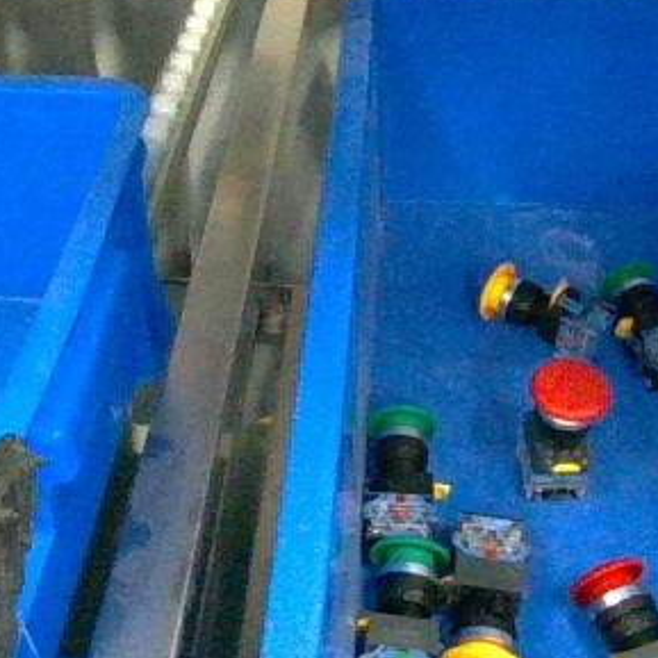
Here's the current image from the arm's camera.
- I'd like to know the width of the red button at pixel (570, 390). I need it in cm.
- 4.2 cm
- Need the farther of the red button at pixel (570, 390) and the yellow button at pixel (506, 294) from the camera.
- the yellow button
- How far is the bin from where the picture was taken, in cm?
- 33.9 cm
